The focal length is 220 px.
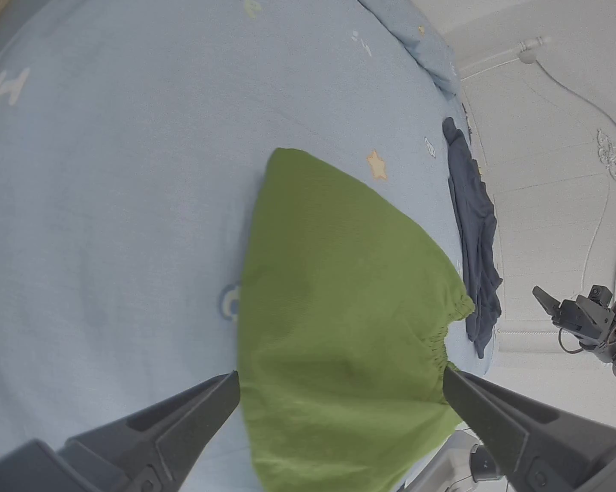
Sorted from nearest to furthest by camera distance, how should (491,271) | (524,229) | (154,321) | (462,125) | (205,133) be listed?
(154,321)
(205,133)
(491,271)
(524,229)
(462,125)

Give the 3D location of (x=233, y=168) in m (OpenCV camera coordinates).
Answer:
(-0.049, -0.050, 0.140)

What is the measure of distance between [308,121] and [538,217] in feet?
2.908

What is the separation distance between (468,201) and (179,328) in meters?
0.636

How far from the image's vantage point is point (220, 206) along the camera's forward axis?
13.1 cm

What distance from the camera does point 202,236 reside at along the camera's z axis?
12.2cm

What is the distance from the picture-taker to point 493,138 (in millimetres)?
700

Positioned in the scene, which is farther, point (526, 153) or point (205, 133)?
point (526, 153)

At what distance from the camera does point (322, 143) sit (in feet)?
0.635

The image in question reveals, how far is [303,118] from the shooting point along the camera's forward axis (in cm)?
18.4

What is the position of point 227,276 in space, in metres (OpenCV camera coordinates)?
(-0.047, 0.017, 0.127)

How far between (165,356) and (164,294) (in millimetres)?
32

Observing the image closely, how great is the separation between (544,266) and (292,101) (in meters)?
0.902

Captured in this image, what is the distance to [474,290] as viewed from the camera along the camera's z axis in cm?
38.9

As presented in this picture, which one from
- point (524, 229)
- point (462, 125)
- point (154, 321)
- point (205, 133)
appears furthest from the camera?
point (462, 125)

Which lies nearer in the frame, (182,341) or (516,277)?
(182,341)

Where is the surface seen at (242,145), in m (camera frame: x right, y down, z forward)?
(-0.046, -0.069, 0.145)

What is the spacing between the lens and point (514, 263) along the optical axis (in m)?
0.593

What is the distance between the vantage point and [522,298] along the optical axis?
21.49 inches

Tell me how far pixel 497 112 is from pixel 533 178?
0.364 metres

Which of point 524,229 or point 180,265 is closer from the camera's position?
point 180,265

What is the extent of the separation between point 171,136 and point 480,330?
649mm

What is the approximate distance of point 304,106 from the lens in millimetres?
187
